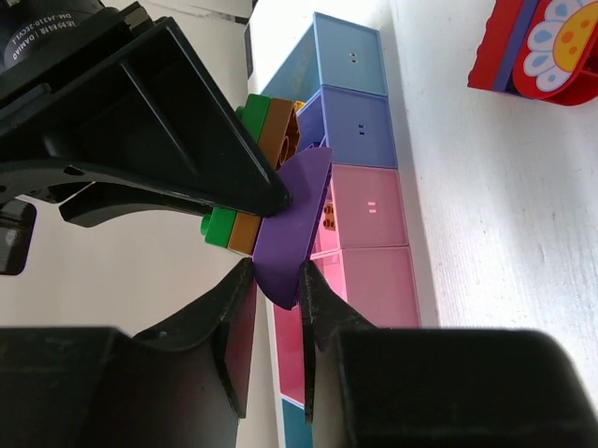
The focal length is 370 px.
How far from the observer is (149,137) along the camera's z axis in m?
0.138

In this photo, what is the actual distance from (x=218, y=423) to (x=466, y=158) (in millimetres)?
269

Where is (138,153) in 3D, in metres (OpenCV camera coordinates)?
(-0.058, -0.028, 0.139)

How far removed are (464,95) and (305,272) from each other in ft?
0.774

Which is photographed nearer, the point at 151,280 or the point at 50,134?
the point at 50,134

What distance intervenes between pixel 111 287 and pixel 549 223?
22.54 inches

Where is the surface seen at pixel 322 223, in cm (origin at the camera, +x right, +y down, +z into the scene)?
(3.9, -0.5, 46.2)

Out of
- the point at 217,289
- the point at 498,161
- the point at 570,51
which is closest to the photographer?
the point at 217,289

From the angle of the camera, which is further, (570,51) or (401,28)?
(401,28)

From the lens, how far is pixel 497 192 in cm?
25.9

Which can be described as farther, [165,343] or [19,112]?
[19,112]

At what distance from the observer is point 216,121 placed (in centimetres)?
13.7

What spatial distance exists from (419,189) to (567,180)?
0.396 feet

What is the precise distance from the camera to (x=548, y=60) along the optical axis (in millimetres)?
199

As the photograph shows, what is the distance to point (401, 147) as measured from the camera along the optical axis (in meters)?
0.347

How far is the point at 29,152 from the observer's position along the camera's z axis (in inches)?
5.45

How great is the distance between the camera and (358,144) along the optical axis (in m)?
0.334

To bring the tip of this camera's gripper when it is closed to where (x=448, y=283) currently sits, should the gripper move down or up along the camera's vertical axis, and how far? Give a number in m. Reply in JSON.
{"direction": "down", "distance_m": 0.029}

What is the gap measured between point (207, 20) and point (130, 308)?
1.955ft

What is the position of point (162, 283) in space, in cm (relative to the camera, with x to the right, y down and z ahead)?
(-21.5, 9.3, 60.8)

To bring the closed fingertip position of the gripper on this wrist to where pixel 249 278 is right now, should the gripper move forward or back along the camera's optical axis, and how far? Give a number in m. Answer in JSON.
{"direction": "back", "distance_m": 0.019}

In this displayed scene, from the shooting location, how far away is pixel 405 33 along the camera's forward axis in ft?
1.111

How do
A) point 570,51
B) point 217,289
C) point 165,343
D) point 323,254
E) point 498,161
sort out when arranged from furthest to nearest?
1. point 323,254
2. point 498,161
3. point 570,51
4. point 217,289
5. point 165,343

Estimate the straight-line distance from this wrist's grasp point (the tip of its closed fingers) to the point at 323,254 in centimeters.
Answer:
29.8

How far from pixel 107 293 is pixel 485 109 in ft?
1.836

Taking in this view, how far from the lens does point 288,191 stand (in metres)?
0.136

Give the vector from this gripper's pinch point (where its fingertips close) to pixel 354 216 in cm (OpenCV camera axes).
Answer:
(5.9, -2.7, 16.8)
